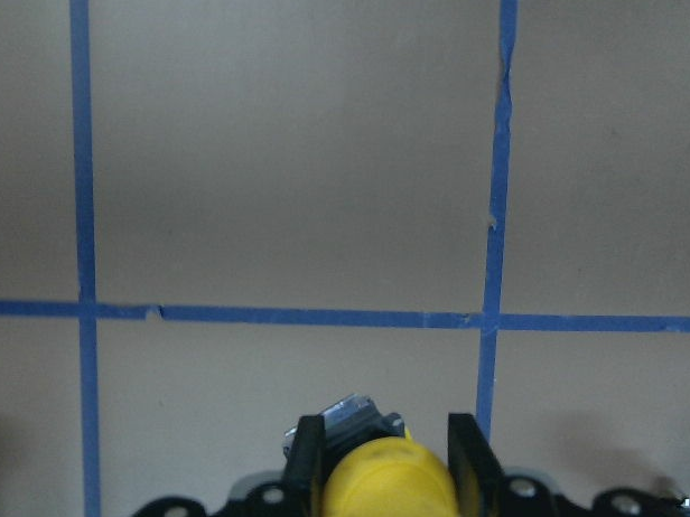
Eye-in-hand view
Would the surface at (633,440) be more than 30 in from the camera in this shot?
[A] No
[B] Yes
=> [A]
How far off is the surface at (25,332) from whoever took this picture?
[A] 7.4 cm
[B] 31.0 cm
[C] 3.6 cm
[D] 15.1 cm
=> [B]
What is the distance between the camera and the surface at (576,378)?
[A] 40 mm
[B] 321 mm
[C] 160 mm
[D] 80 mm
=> [B]
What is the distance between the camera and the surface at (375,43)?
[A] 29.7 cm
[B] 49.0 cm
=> [A]
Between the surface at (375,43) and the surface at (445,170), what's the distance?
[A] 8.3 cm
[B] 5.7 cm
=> [A]
